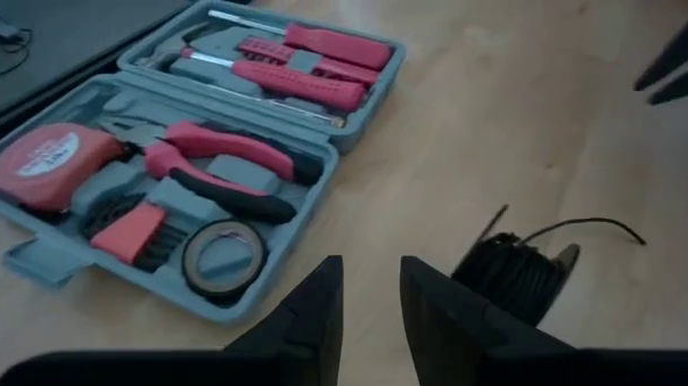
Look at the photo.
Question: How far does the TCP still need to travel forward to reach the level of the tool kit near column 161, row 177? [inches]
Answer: 4.8 in.

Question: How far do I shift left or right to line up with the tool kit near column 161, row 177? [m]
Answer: Roughly 0.119 m left.

